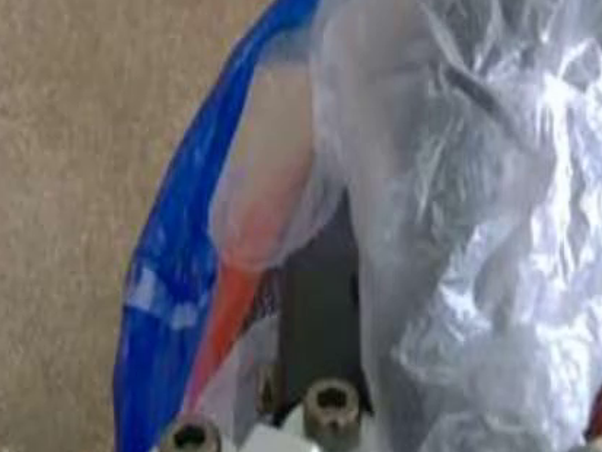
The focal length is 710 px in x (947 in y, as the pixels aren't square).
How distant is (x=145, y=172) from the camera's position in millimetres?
554

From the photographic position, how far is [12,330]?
0.471 metres

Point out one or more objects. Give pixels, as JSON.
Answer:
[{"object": "crumpled liner", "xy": [500, 150]}]

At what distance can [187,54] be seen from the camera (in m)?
0.611

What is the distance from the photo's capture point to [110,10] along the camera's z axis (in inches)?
23.11

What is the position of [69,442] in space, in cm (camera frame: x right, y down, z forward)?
(-14.7, 10.4, 46.5)

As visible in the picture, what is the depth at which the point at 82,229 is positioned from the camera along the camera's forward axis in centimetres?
51.7

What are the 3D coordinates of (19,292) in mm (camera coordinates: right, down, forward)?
(-185, 33, 481)

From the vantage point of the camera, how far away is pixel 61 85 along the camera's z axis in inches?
21.44

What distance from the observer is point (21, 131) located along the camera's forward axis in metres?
0.517

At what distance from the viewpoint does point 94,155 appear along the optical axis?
1.768 feet
